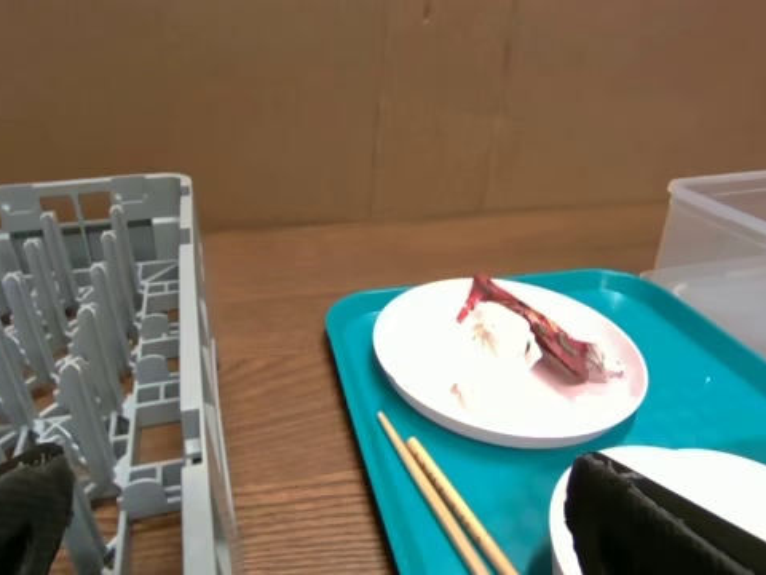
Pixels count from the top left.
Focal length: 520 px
Is the pixel column number of the plate at (546, 414) lower than that of the image's centre column?
Answer:
No.
Suppose the arm on whichever side of the frame is closer handles the teal tray at (723, 404). Is that the left-side arm?
Answer:
No.
